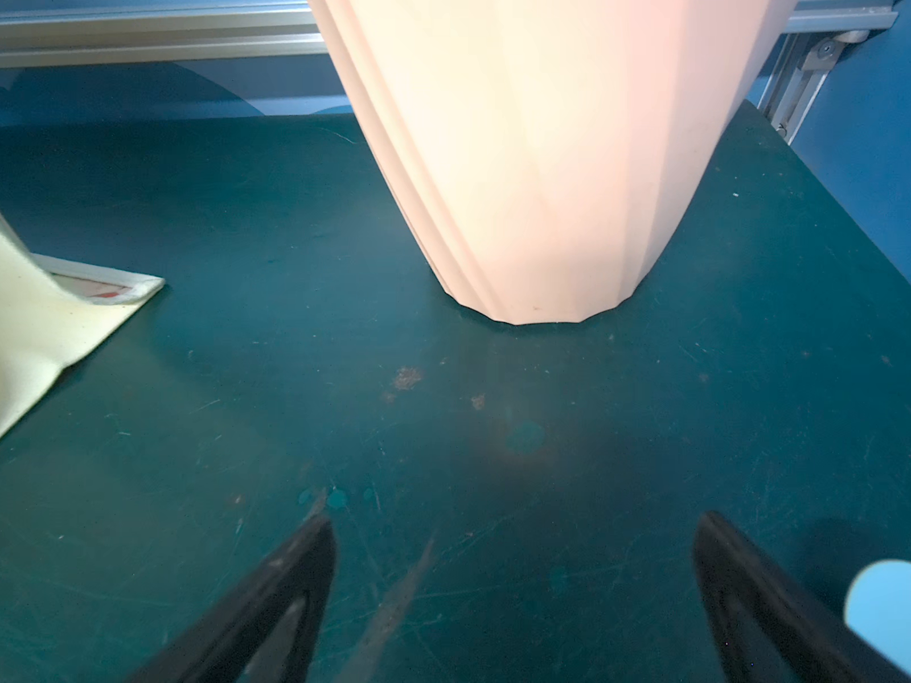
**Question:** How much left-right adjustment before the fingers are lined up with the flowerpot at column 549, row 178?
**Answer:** About 0.015 m right, I think.

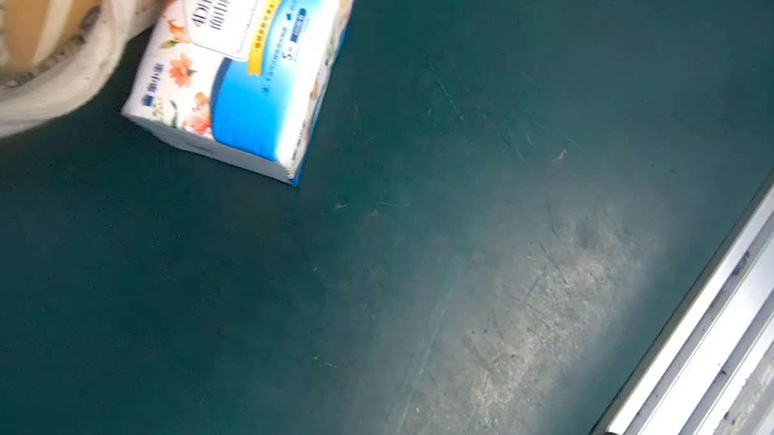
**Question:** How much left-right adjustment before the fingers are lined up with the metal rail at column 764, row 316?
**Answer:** About 0.272 m right, I think.

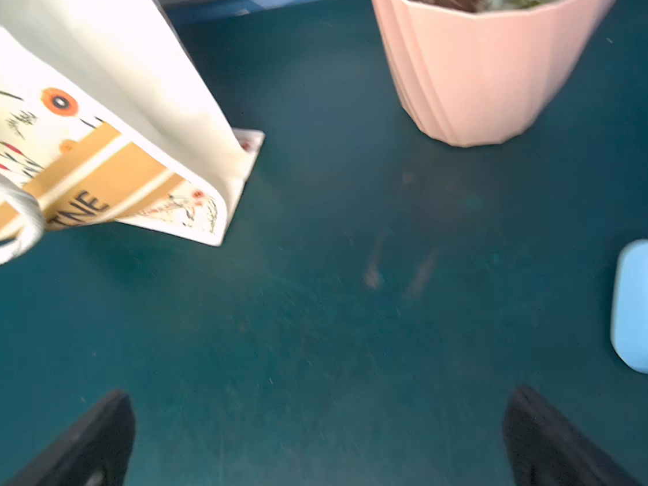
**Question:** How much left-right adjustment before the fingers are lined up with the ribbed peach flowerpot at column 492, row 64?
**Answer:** About 0.134 m right, I think.

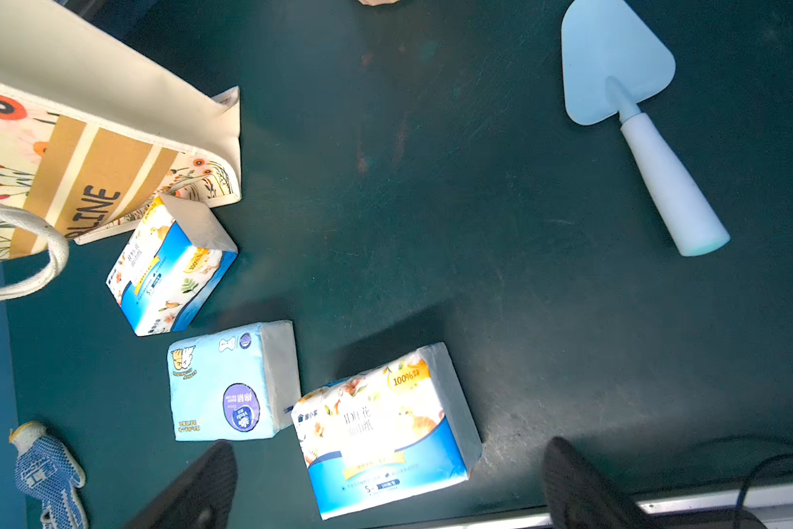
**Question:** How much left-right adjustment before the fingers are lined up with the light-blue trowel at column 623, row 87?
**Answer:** About 0.185 m right, I think.

